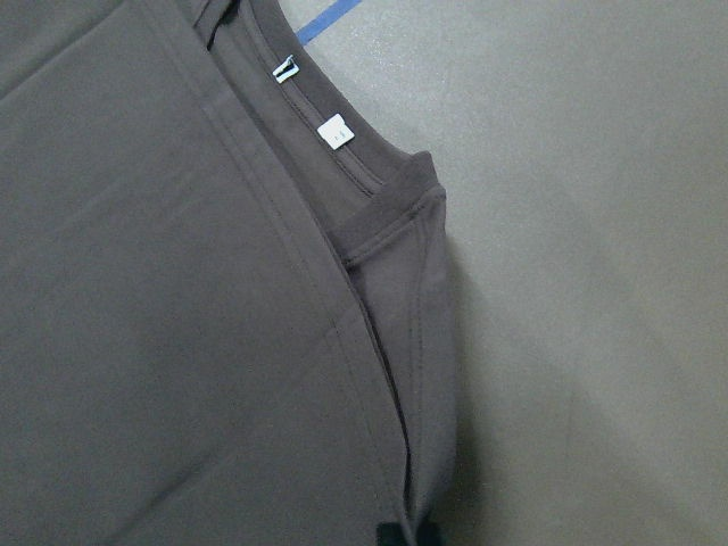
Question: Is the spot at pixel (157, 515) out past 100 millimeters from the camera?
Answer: Yes.

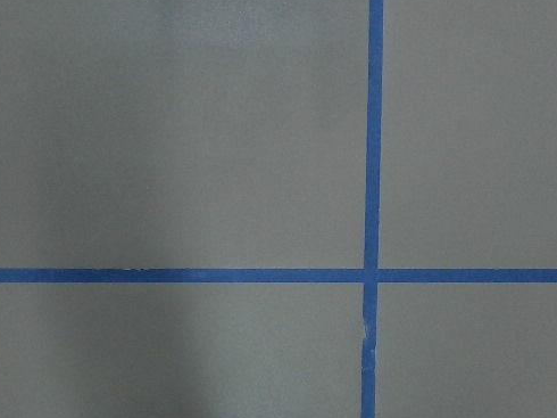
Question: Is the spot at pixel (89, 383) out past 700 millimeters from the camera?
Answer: No.

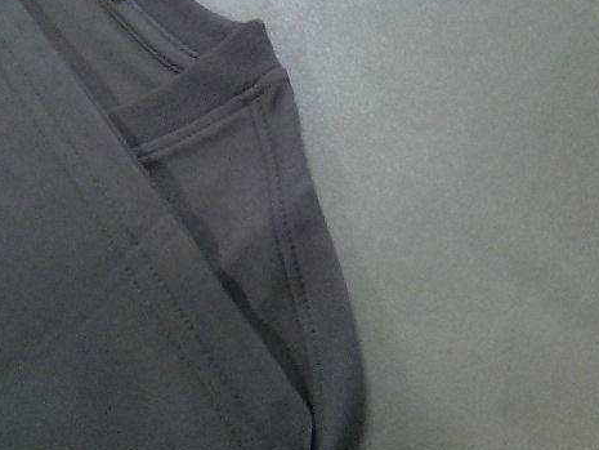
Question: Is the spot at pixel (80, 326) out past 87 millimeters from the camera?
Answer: Yes.

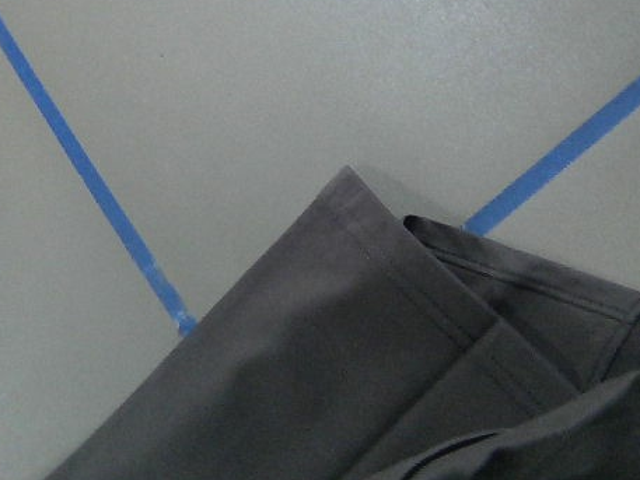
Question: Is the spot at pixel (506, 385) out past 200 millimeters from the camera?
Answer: Yes.

